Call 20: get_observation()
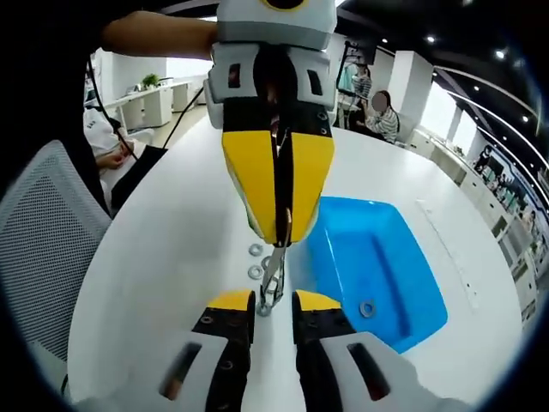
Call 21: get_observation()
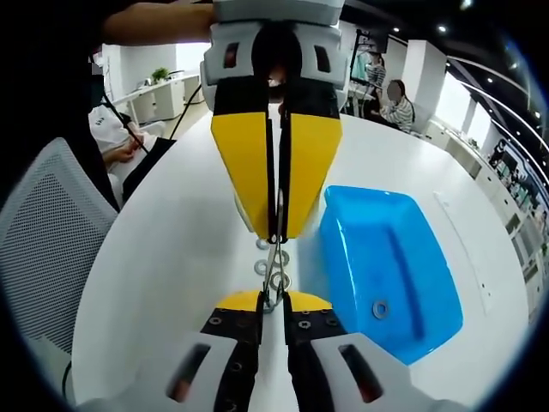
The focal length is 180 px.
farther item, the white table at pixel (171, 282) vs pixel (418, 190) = pixel (418, 190)
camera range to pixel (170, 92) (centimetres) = 220.4
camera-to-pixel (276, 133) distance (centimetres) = 38.9
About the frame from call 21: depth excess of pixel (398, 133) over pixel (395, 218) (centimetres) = 37.3
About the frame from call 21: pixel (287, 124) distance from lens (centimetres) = 6.5
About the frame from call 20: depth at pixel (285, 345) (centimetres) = 12.2
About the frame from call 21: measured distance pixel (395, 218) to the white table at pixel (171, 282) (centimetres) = 26.1
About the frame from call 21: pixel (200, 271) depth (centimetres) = 15.3
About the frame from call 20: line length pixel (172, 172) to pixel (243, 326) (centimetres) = 29.3
